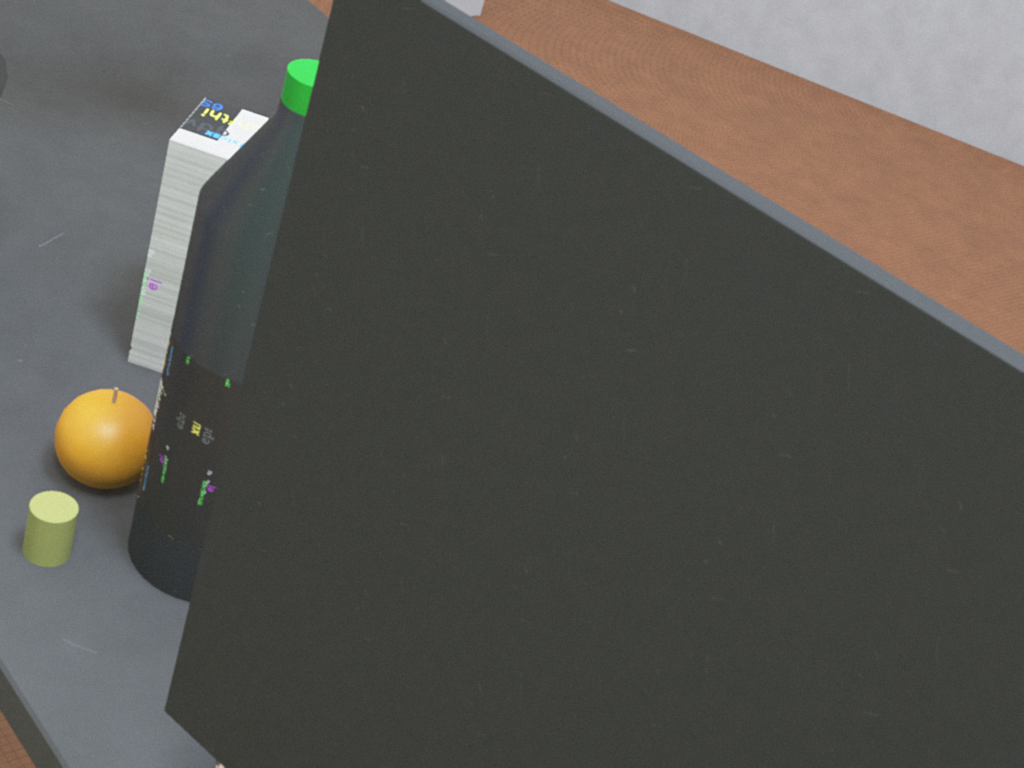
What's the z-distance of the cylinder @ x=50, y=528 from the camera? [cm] 90.3 centimeters
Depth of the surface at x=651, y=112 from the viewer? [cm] 382.4 centimeters
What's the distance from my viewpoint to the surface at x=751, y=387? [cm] 48.3 centimeters
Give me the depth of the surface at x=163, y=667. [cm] 88.4 centimeters
